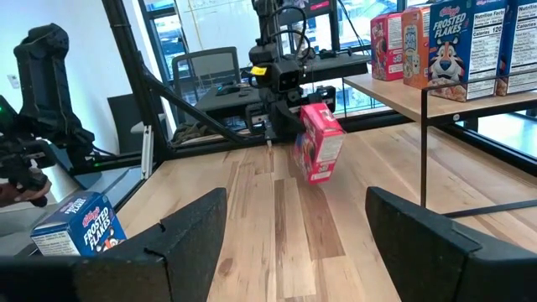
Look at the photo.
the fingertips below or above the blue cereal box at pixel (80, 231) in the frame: above
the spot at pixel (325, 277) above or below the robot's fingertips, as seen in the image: below
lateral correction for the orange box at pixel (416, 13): right
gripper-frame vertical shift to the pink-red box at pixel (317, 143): down: 81 mm
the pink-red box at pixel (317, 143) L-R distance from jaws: right: 56 mm
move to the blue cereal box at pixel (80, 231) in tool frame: left: 217 mm, down: 125 mm, forward: 143 mm
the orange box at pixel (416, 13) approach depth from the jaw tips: 367 mm
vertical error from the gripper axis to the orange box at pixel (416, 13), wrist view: up: 108 mm
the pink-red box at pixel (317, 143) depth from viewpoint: 419 mm
